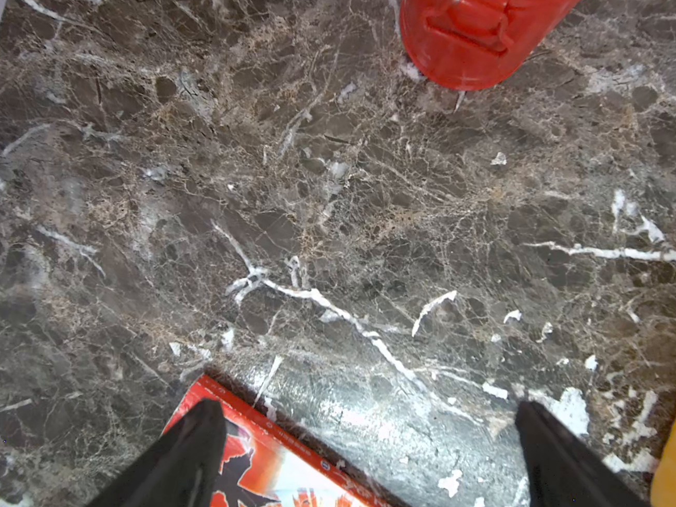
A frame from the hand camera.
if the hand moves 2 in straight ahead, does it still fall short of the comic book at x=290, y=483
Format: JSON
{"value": true}

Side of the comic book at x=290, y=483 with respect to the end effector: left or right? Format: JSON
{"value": "left"}

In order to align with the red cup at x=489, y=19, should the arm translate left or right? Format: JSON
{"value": "right"}

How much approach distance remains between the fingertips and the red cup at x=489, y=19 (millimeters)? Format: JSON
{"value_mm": 103}

